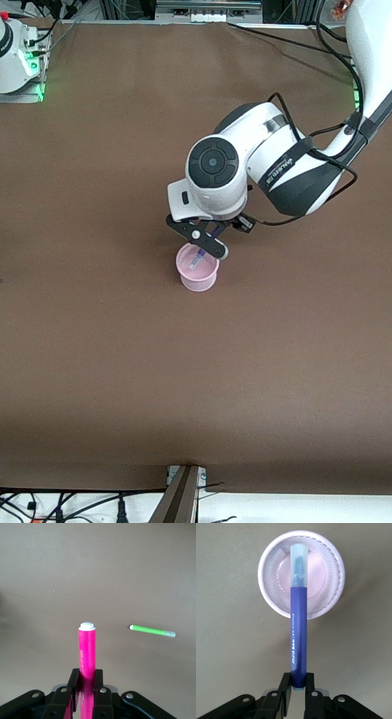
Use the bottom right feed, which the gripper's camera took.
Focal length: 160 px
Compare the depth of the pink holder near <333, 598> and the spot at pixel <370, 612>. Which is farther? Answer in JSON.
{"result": "spot at pixel <370, 612>"}
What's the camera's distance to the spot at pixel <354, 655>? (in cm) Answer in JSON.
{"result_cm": 30.1}
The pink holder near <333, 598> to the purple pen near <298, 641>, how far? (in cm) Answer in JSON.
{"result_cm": 6.7}
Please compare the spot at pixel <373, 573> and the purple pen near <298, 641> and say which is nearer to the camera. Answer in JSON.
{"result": "purple pen near <298, 641>"}
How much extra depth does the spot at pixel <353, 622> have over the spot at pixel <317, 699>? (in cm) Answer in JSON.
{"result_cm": 17.0}
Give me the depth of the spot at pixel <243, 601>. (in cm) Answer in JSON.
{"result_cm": 27.6}
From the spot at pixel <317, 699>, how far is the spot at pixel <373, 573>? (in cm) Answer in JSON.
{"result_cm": 22.7}
